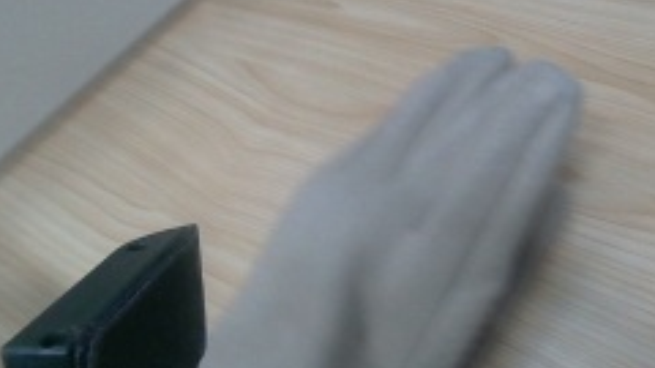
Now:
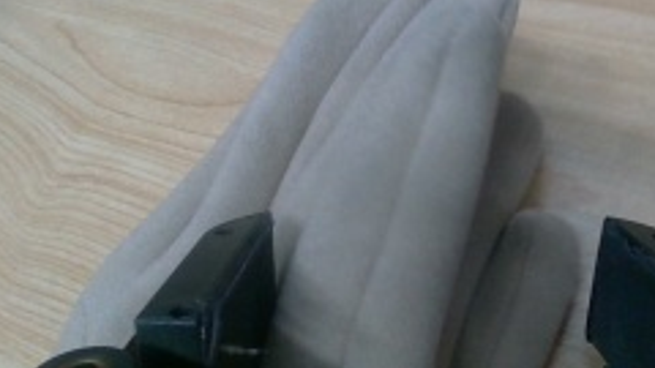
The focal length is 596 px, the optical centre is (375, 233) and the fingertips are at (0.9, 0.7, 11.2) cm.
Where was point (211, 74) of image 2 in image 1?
[352, 99]
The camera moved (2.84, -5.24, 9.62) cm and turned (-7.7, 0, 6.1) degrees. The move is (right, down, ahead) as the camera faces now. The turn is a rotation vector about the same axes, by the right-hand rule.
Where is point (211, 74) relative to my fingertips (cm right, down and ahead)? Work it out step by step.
Same point in image 1: (352, 99)
Lens distortion: small
With the camera's turn undone = (352, 99) rotated by (7.7, 0, -6.1) degrees = (332, 15)
Parallax in x = 332 − 211 = 121 px
Pixels from centre = 332 − 375 = -43 px
Depth = (focal length × move right − pixels from centre × move ahead) / parallax = (596 × 2.84 − (-43) × 9.62) / 121 = (1692.64 − (-413.66)) / 121 = 2106.3 / 121 = 17.4 cm
Right of the camera = (x − centre x) × depth / focal length = (211 − 375) × 17.4 / 596 = -4.8 cm
Down from the camera = (y − centre y) × depth / focal length = (74 − 233) × 17.4 / 596 = -4.6 cm
From the fingertips = (right, down, depth) − fingertips = (-4.8, -4.6, 17.4) − (0.9, 0.7, 11.2) = (-5.7, -5.3, 6.2) cm
Is that point where the fingertips would close? no
